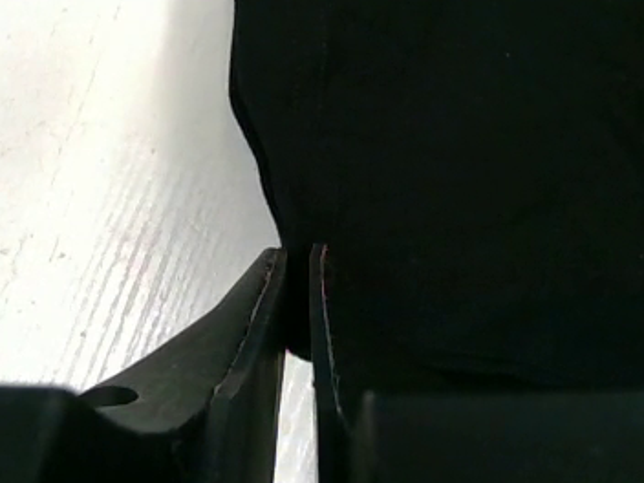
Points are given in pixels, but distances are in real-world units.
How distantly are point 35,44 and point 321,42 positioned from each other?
96mm

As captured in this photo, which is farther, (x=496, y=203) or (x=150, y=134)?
(x=150, y=134)

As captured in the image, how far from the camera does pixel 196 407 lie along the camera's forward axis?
7.7 cm

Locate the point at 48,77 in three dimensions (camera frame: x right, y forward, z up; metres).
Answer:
(-0.087, 0.224, 0.052)

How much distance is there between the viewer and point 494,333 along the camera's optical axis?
188 mm

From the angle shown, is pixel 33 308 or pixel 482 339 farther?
pixel 33 308

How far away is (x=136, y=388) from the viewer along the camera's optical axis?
0.080 meters

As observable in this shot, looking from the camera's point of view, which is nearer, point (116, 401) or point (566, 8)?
point (116, 401)

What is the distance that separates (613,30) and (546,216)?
0.059 meters

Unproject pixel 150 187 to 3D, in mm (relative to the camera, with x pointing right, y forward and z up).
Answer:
(-53, 221, 17)

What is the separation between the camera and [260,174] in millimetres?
199

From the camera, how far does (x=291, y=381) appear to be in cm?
21.5

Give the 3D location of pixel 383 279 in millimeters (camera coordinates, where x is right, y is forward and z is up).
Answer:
(16, 190, -10)

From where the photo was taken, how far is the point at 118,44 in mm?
225

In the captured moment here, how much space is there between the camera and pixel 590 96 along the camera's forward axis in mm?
198

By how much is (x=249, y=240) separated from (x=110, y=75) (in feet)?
0.226

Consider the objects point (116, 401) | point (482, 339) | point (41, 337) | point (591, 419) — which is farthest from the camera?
point (41, 337)

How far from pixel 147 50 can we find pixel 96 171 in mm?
42

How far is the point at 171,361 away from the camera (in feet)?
0.297

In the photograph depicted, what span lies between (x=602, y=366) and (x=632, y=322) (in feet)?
0.046

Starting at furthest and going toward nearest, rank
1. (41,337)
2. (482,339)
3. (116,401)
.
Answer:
(41,337) > (482,339) > (116,401)

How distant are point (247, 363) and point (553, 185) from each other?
0.123 m

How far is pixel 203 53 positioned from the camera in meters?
0.225
